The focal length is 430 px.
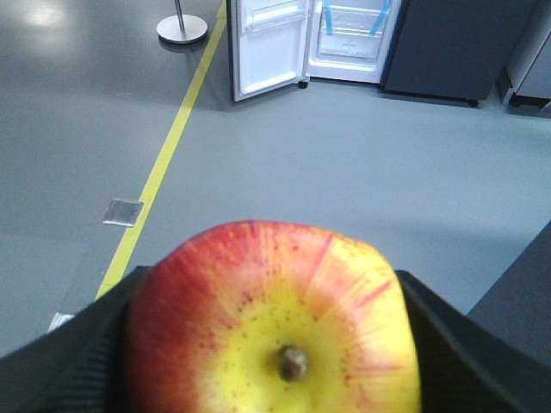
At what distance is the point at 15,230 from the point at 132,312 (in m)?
1.662

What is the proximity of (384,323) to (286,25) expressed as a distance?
1.831 m

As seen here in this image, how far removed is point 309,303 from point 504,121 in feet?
7.186

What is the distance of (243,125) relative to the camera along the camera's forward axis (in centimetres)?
189.8

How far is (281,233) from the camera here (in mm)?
96

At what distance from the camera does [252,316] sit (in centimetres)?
8.7

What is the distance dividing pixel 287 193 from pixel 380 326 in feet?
5.092

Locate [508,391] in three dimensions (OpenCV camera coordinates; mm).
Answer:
(36, 31, 66)

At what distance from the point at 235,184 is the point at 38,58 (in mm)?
1367

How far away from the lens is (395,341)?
88mm

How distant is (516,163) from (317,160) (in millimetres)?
836

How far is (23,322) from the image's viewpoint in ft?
4.211

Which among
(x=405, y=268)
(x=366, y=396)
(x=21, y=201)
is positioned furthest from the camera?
(x=21, y=201)

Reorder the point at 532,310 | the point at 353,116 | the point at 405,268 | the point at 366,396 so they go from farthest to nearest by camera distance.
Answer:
the point at 353,116 → the point at 405,268 → the point at 532,310 → the point at 366,396

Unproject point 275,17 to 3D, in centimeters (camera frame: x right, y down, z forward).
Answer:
(0.2, -69.4, 168.1)

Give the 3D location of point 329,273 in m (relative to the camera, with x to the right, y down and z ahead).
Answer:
(0.012, 0.017, 0.091)

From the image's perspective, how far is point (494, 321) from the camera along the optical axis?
2.730 feet

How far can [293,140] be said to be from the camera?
184.0 cm

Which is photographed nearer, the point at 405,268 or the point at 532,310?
the point at 532,310

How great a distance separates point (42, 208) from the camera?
156.7 centimetres

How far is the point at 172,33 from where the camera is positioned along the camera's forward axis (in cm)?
234.2

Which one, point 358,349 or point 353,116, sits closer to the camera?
point 358,349

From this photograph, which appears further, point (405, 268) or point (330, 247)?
point (405, 268)
